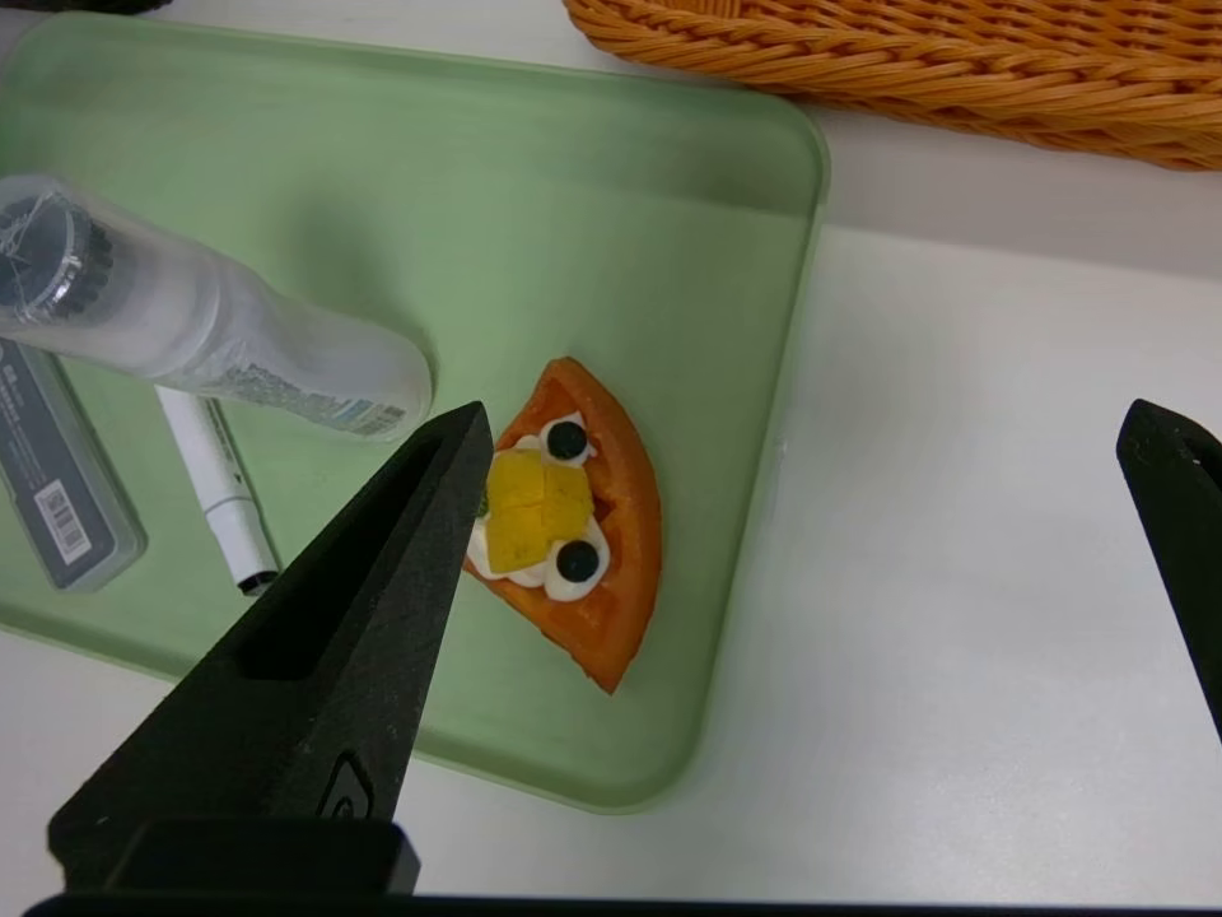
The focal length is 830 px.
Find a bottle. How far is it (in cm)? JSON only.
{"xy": [70, 278], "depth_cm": 18.3}
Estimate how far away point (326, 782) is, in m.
0.07
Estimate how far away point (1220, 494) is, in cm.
9.5
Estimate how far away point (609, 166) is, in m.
0.33
